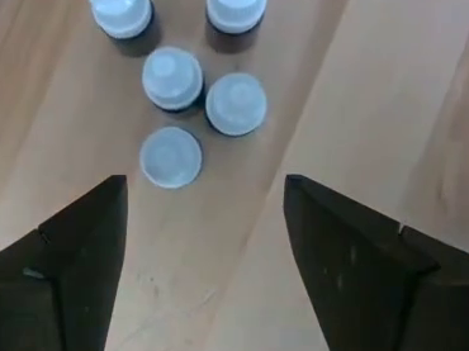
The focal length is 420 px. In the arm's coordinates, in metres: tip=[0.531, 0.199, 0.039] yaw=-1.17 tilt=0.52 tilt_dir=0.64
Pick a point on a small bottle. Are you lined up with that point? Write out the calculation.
Small bottle: at (235, 99)
Spot straight below the gripper: (218, 195)
Offset right in the image ≈ 0.007 m
Offset up in the image ≈ 0.026 m
Image right, in the arm's axes = (cos(yaw), sin(yaw)) = (cos(-1.17), sin(-1.17)) = (0.390, -0.921)
Image up, in the arm's axes = (-sin(yaw), cos(yaw)) = (0.921, 0.390)
Move = offset right * image right + offset up * image up = 0.007 * (0.390, -0.921) + 0.026 * (0.921, 0.390) = (0.027, 0.004) m
Goal = tip + move = (0.531, 0.199) + (0.027, 0.004) = (0.558, 0.203) m
Distance to move = sqrt(0.027^2 + 0.004^2) = 0.027 m
Lined up (within 0.02 m)? 0.027 >= 0.02, so no
